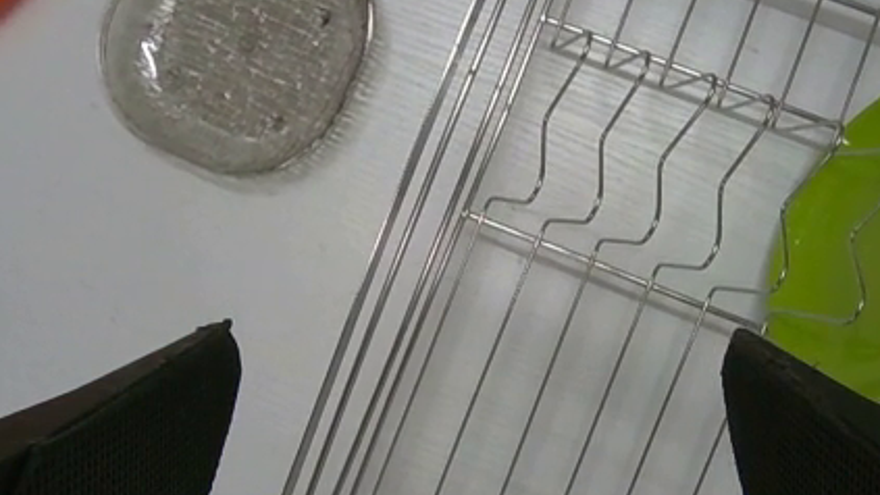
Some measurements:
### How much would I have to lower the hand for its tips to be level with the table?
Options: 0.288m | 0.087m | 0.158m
0.288m

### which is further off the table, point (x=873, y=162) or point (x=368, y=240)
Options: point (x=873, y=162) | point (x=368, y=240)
point (x=873, y=162)

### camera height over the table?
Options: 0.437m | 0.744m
0.437m

